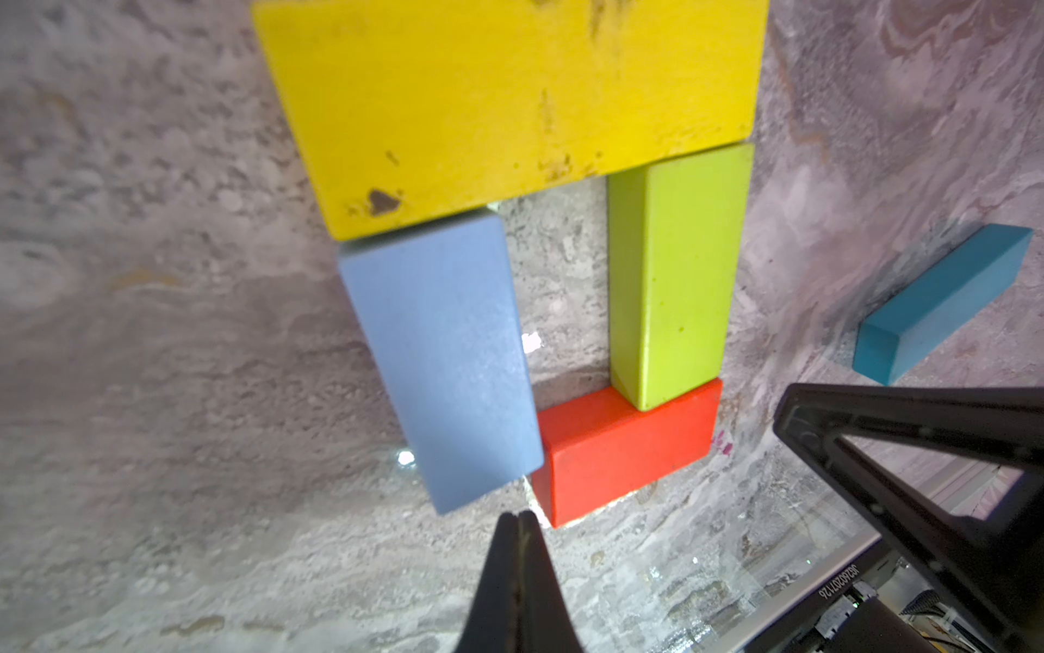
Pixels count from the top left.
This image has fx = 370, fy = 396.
**Question:** How broad is the lime green block near column 679, row 200? (in metres)
**Answer:** 0.033

**Question:** Is the blue block near column 426, row 277's width under 0.057 m?
**Answer:** Yep.

**Question:** Let me know the depth of the lime green block near column 679, row 200. (in metres)
**Answer:** 0.079

**Question:** In terms of depth, which comes first from the camera: the blue block near column 426, row 277 or the red block near column 614, row 447?
**Answer:** blue block

